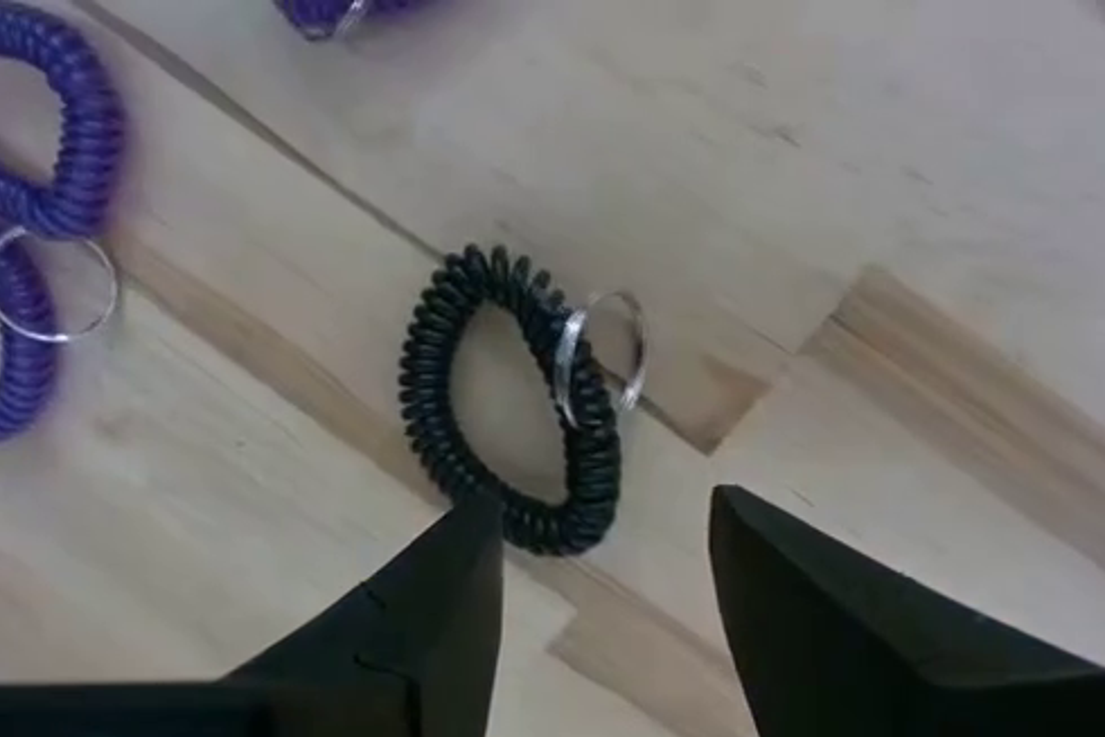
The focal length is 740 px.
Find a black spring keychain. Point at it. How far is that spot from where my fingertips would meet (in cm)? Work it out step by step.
Where the fingertips would meet: at (622, 526), depth ≈ 10.9 cm
Black spring keychain: at (481, 280), depth ≈ 13.1 cm
Forward = object depth − fingertip depth = 13.1 − 10.9 = 2.2 cm
Right of the fingertips ≈ -2.3 cm
Down from the fingertips ≈ -4.0 cm
Total distance = √(forward² + right² + down²) = √(2.2² + (-2.3)² + (-4.0)²) = 5.1 cm
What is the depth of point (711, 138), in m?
0.12
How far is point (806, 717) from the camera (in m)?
0.08
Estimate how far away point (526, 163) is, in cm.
12.8
